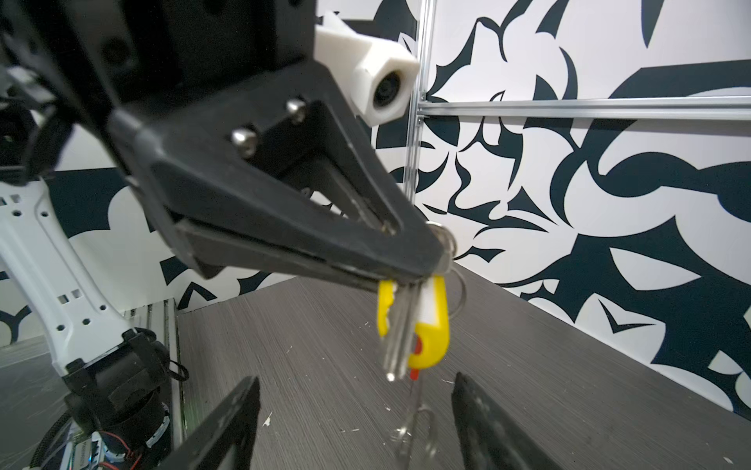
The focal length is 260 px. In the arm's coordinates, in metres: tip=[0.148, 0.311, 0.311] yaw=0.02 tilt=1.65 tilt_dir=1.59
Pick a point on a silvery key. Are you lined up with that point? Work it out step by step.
Silvery key: pixel (396, 346)
Where the gripper would land if lowered straight down: (355, 387)
Error right in the image: about 0.011 m
Error up in the image: about -0.014 m (measured in the arm's xy plane; from this camera angle, the point appears above the landing spot)
Image right, in the arm's axes = (cos(yaw), sin(yaw)) = (cos(0.02), sin(0.02)) = (1.000, 0.020)
Image up, in the arm's axes = (-sin(yaw), cos(yaw)) = (-0.020, 1.000)
Move = error right * image right + error up * image up = 0.011 * (1.000, 0.020) + (-0.014) * (-0.020, 1.000) = (0.011, -0.014) m
Goal = tip + move = (0.148, 0.311) + (0.011, -0.014) = (0.159, 0.297) m
Length of the move = sqrt(0.011^2 + (-0.014)^2) = 0.018 m
Lined up (within 0.02 m)? 0.018 < 0.02, so yes
